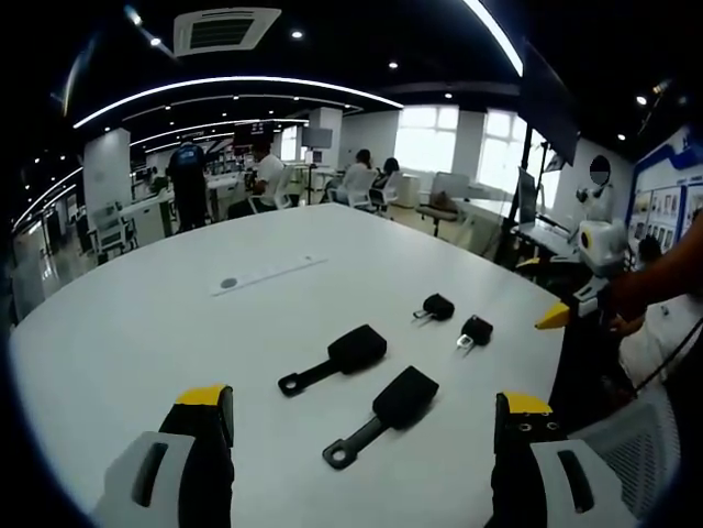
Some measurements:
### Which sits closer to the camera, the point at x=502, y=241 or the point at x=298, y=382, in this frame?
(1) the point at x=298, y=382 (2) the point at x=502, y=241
1

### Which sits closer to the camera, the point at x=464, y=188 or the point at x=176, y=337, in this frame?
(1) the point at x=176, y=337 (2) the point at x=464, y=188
1

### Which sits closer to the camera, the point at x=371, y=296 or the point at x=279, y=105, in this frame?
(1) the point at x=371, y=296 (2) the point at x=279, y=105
1

